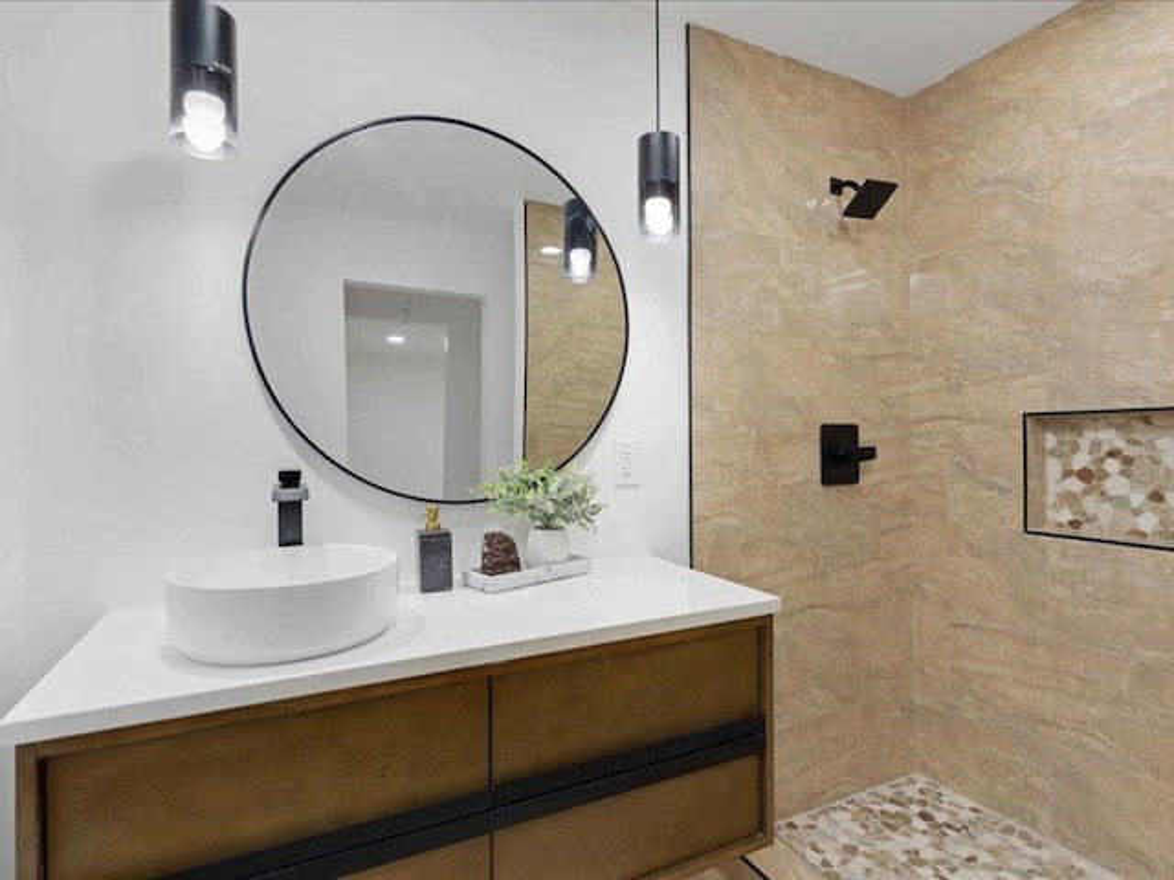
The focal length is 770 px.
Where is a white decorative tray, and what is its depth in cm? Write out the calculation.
Pixel: (525, 576)
Edges: (465, 583), (589, 565)
Size in the image = √((589 − 465)² + (583 − 565)²) = 125 px
Physical size ≈ 26.3 cm
Distance from the camera = focal length × physical size ÷ size in the image = 770 × 26.3 ÷ 125 = 162.0 cm
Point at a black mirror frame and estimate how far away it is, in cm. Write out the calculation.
Pixel: (248, 263)
Edges: (252, 233), (626, 369)
Size in the image = √((626 − 252)² + (369 − 233)²) = 398 px
Physical size ≈ 77.9 cm
Distance from the camera = focal length × physical size ÷ size in the image = 770 × 77.9 ÷ 398 = 150.7 cm
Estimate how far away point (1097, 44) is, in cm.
188.3
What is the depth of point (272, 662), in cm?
116.3
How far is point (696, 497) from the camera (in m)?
1.969
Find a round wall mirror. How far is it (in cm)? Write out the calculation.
Pixel: (435, 307)
Edges: (277, 186), (597, 428)
Size in the image = √((597 − 277)² + (428 − 186)²) = 401 px
Physical size ≈ 87.4 cm
Distance from the camera = focal length × physical size ÷ size in the image = 770 × 87.4 ÷ 401 = 167.8 cm
